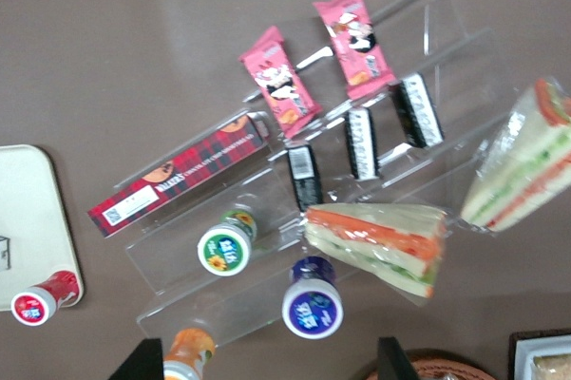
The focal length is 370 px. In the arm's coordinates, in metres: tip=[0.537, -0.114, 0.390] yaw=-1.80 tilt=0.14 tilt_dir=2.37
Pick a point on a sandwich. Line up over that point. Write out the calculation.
Sandwich: pixel (544, 150)
Going straight down, the gripper lands at: (305, 206)
Gap right in the picture ≈ 0.193 m
Gap up in the picture ≈ 0.066 m
Picture right, in the arm's axes = (cos(yaw), sin(yaw)) = (cos(-1.80), sin(-1.80)) = (-0.227, -0.974)
Picture up, in the arm's axes = (-sin(yaw), cos(yaw)) = (0.974, -0.227)
Move = gap right × picture right + gap up × picture up = 0.193 × (-0.227, -0.974) + 0.066 × (0.974, -0.227) = (0.020, -0.203) m
New position = tip + move = (0.537, -0.114) + (0.020, -0.203) = (0.557, -0.317) m
Distance to move = √(0.020² + (-0.203)²) = 0.204 m
Lined up before moving (within 0.02 m)? 0.204 ≥ 0.02, so no
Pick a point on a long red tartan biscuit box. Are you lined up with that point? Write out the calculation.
Long red tartan biscuit box: pixel (238, 139)
Going straight down, the gripper lands at: (305, 206)
Gap right in the picture ≈ -0.077 m
Gap up in the picture ≈ 0.072 m
Picture right, in the arm's axes = (cos(yaw), sin(yaw)) = (cos(-1.80), sin(-1.80)) = (-0.227, -0.974)
Picture up, in the arm's axes = (-sin(yaw), cos(yaw)) = (0.974, -0.227)
Move = gap right × picture right + gap up × picture up = -0.077 × (-0.227, -0.974) + 0.072 × (0.974, -0.227) = (0.088, 0.059) m
New position = tip + move = (0.537, -0.114) + (0.088, 0.059) = (0.625, -0.055) m
Distance to move = √(0.088² + 0.059²) = 0.106 m
Lined up (within 0.02 m)? 0.106 ≥ 0.02, so no
